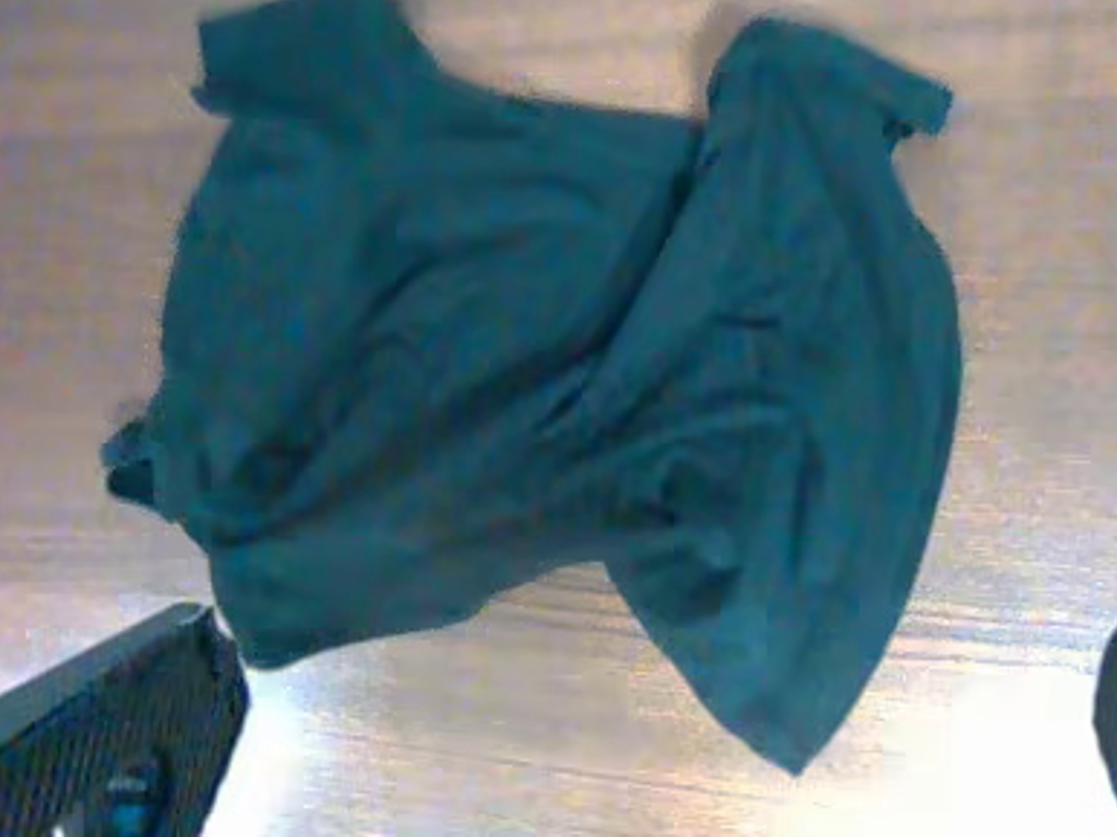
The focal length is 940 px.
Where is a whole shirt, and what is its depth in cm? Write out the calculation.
Position in the image: (557, 346)
Edges: (171, 273), (954, 428)
Apparent size = √((954 − 171)² + (428 − 273)²) = 798 px
Actual size ≈ 44.8 cm
Distance from the camera = focal length × actual size / apparent size = 940 × 44.8 / 798 = 52.8 cm
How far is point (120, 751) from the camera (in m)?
0.077
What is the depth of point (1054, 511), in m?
0.433
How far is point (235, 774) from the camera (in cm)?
49.5
